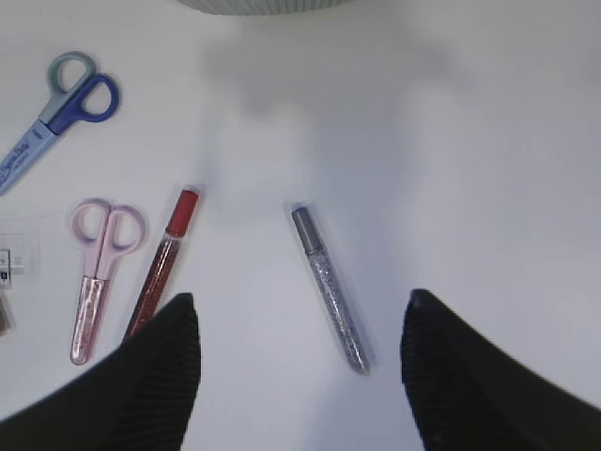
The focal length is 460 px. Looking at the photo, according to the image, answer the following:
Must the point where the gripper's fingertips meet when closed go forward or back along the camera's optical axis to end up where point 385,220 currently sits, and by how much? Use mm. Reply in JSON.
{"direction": "forward", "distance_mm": 212}

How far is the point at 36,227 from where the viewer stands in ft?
1.12

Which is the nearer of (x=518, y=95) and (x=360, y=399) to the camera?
(x=518, y=95)

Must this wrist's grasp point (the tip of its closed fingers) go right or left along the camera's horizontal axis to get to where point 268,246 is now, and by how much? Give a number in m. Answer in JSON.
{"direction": "left", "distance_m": 0.024}

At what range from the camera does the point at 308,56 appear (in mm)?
324

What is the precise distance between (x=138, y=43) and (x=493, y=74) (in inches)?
9.79

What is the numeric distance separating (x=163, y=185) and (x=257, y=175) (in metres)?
0.07

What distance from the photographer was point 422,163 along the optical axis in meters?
0.33

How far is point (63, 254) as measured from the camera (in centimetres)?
34.3

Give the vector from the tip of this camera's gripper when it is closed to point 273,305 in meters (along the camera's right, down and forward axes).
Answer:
(-0.020, 0.048, 0.221)

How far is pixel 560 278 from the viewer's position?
33.3cm

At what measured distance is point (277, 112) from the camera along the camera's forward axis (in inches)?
12.94

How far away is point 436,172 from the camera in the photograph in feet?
1.08

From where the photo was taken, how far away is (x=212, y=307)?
1.127 ft

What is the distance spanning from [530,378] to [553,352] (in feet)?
1.00

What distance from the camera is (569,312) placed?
0.34 m

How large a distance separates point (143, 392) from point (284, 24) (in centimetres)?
29.0

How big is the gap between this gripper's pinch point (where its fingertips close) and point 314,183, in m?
0.22

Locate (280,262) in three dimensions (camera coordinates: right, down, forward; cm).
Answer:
(-1.6, 4.1, 33.9)

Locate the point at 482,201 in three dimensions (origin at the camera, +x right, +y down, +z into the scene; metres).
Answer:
(0.128, -0.004, 0.329)

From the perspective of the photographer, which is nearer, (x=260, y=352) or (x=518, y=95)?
(x=518, y=95)

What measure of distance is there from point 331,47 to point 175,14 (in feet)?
0.36

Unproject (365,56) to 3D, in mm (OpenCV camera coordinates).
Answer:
(44, -105, 323)

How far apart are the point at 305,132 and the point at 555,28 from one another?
18.3 centimetres
